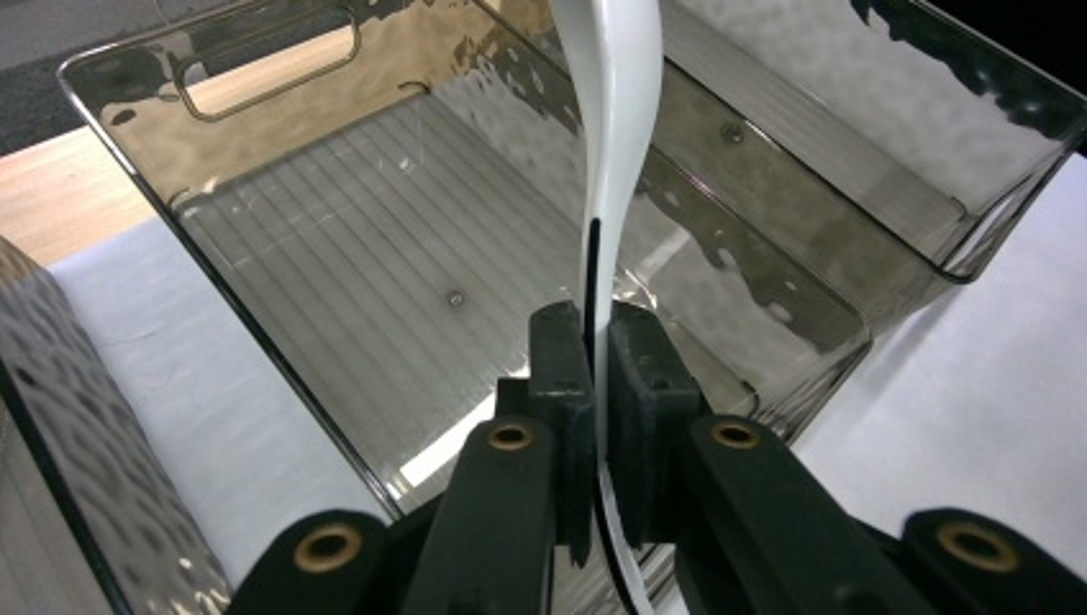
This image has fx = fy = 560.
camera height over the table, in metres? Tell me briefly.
It's 0.227 m up.
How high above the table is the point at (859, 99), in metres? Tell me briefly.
Its height is 0.019 m.
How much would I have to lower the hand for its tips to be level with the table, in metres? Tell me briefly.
I'd estimate 0.125 m.
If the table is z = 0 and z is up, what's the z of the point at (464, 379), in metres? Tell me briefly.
Its height is 0.000 m.
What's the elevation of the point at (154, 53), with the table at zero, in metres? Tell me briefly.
It's 0.065 m up.
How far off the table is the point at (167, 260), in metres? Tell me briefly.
Its height is 0.000 m.
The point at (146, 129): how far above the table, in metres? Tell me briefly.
Its height is 0.039 m.
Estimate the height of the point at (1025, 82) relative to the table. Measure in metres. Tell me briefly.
Its height is 0.071 m.
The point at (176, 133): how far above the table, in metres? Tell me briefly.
Its height is 0.031 m.
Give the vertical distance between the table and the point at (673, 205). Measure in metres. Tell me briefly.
Its height is 0.058 m.
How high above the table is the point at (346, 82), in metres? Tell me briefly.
Its height is 0.018 m.
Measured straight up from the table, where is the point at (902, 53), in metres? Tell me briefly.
Its height is 0.052 m.
